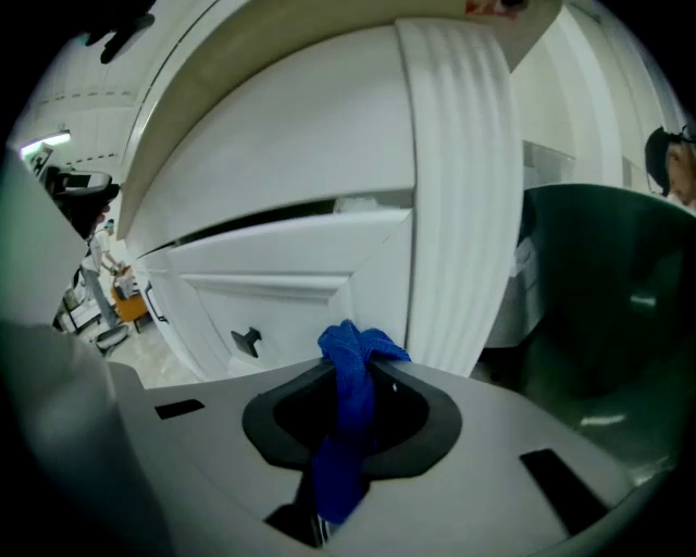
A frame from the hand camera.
Comparing the blue cloth near 351,358 with the black handle near 249,339, the nearer to the camera is the blue cloth.
The surface at 237,326 sits 165 millimetres from the camera.
The camera is separated from the surface at 305,262 by 94 millimetres.
The distance between the lens and the surface at 384,311 is 93 millimetres.
Taking depth into account, the blue cloth near 351,358 and the surface at 237,326 are 152 millimetres apart.
The straight-line distance between the black handle near 249,339 and the surface at 368,262 is 146 millimetres.
From the viewpoint of this photo, the surface at 409,299 is 90 millimetres away.
The z-distance from the camera to the surface at 368,262 is 84 millimetres.
